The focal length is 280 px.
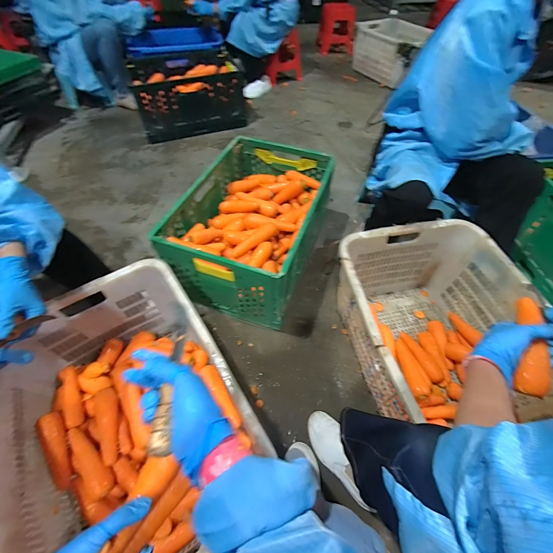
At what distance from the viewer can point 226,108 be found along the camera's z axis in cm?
169.2

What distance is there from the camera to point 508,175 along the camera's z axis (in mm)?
811

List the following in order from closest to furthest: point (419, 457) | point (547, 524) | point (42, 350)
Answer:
point (547, 524) < point (419, 457) < point (42, 350)

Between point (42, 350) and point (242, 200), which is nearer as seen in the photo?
point (42, 350)

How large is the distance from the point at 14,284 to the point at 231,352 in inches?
22.00

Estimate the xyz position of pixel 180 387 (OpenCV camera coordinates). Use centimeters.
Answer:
(-10.5, 12.2, 31.0)

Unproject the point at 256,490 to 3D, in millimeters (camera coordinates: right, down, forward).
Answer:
(-18, 190, 252)

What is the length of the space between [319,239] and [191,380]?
3.076 ft

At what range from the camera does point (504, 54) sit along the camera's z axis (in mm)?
702

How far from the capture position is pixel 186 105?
1616mm

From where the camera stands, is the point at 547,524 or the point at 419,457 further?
the point at 419,457

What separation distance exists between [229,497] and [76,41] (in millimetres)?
2406

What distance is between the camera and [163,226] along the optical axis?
0.822m

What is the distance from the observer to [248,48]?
76.87 inches

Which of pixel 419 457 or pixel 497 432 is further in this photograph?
pixel 419 457

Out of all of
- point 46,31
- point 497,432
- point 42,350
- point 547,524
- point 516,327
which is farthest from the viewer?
point 46,31

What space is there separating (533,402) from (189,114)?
6.447 ft

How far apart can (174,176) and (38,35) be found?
133.5 cm

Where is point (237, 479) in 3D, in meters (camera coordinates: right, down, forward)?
(-0.036, 0.184, 0.257)

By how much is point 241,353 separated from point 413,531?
619 mm

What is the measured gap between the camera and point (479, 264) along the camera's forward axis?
82.3cm

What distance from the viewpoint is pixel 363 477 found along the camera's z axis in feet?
1.807

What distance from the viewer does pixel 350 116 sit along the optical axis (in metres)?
1.900
